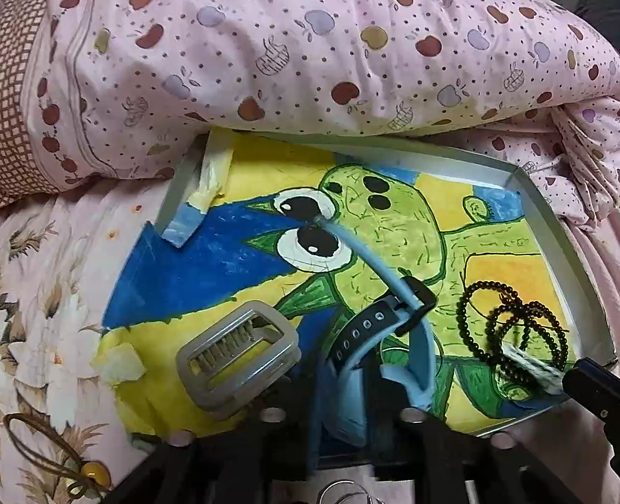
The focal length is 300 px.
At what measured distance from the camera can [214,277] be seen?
195 millimetres

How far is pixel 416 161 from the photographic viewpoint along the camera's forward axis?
28.1cm

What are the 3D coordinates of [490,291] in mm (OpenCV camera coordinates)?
(143, 29, 207)

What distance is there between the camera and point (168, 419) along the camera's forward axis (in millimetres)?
125

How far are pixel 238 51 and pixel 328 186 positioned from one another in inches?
5.55

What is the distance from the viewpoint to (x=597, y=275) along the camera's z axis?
0.229m

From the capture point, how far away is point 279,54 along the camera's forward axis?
161mm

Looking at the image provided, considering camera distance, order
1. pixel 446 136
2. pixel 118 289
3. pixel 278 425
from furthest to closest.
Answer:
pixel 446 136
pixel 118 289
pixel 278 425

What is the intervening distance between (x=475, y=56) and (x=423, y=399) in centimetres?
23.0

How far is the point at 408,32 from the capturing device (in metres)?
0.162

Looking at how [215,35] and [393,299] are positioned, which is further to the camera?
[215,35]

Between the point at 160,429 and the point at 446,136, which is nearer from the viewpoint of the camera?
the point at 160,429

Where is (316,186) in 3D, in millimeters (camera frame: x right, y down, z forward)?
(5, -58, 259)

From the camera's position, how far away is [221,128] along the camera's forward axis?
0.753 feet

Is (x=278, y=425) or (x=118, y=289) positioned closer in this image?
(x=278, y=425)

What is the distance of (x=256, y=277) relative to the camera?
19.9cm

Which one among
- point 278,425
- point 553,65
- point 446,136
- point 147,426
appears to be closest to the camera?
point 278,425

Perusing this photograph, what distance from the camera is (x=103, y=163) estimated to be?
0.193 metres

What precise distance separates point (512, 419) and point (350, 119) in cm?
23.6

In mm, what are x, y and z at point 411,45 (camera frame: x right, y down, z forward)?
(66, -147, 166)

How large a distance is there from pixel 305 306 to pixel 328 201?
0.101 m

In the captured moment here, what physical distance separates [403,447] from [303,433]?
1.07 inches

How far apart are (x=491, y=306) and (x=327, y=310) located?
129mm
